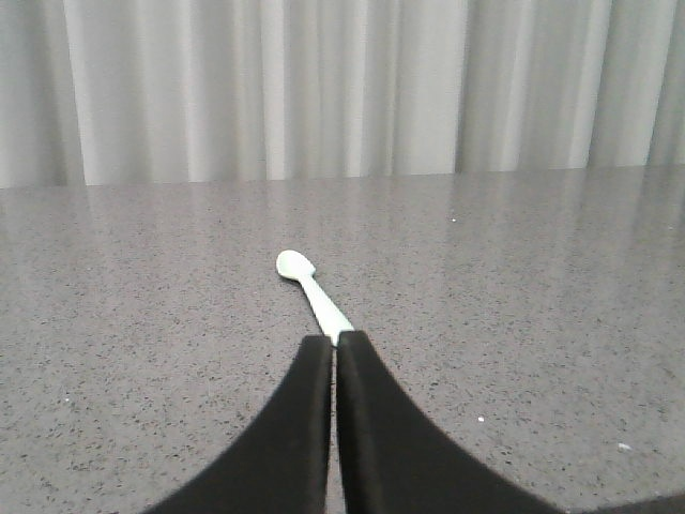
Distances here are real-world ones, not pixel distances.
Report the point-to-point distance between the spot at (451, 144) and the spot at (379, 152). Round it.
0.12m.
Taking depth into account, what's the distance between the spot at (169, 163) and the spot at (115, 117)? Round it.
0.10m.
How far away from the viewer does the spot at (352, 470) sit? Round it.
0.09m.
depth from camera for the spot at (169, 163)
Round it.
0.82m.
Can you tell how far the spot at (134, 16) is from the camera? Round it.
0.75m.
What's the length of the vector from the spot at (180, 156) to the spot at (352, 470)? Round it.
0.77m.
